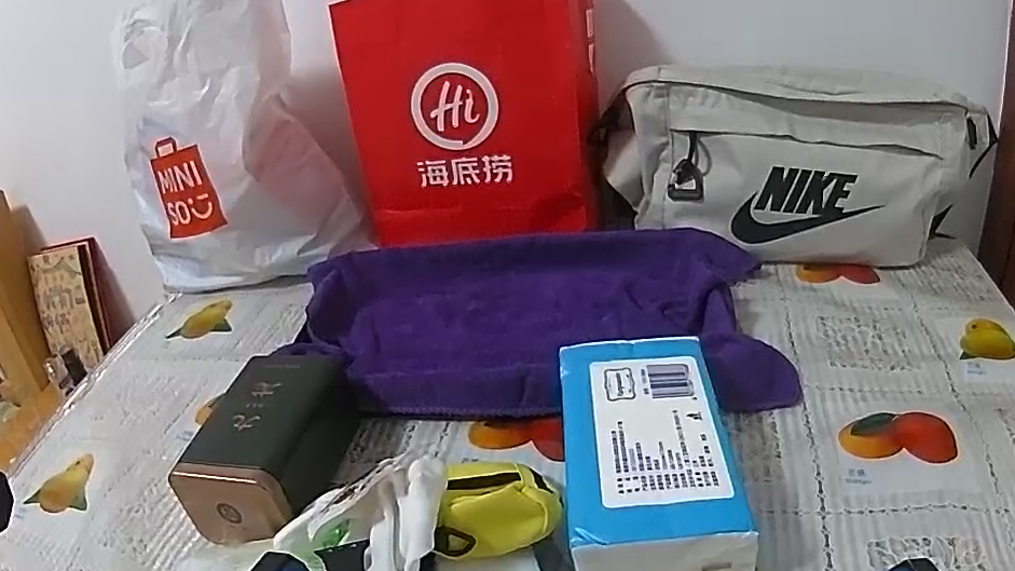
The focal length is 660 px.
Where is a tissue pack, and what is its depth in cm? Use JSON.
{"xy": [657, 440], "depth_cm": 34.2}
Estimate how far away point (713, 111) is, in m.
0.557
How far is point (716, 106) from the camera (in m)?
0.556
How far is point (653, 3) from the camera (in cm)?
61.5
